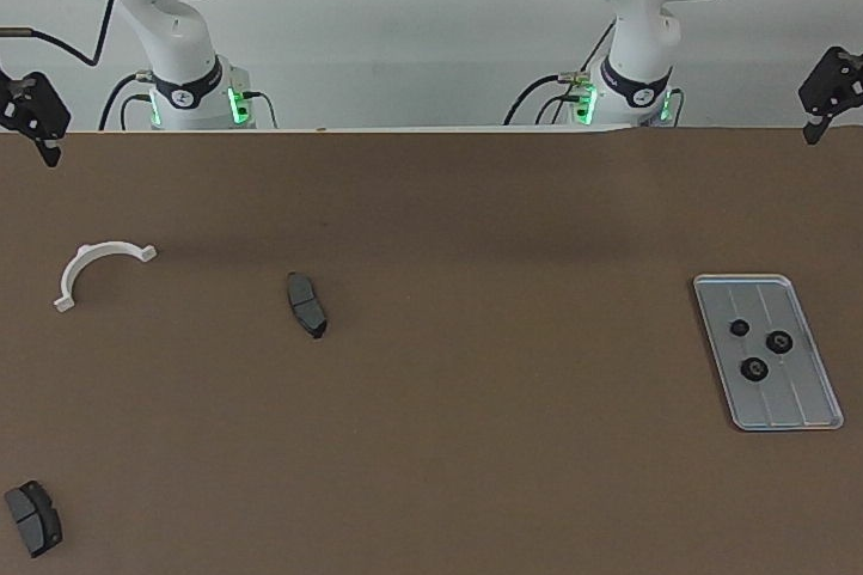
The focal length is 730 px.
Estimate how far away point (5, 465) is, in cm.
89.5
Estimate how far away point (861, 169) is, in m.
1.212
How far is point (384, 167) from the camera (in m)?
1.204
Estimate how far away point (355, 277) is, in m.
1.071
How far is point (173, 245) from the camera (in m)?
1.098
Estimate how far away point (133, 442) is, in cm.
91.5
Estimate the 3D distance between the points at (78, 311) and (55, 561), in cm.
34.2
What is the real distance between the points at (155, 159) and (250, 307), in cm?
34.4
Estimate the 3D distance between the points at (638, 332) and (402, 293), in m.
0.337
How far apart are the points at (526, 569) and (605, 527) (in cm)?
10.7
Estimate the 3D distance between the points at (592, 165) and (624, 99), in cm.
20.0
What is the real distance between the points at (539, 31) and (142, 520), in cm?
147.4
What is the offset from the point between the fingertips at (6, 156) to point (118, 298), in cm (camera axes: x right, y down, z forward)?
-2.0, 15.2, 31.8
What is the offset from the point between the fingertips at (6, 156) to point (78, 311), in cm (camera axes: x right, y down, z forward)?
-7.1, 17.0, 30.4
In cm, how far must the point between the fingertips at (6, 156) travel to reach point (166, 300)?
35.7
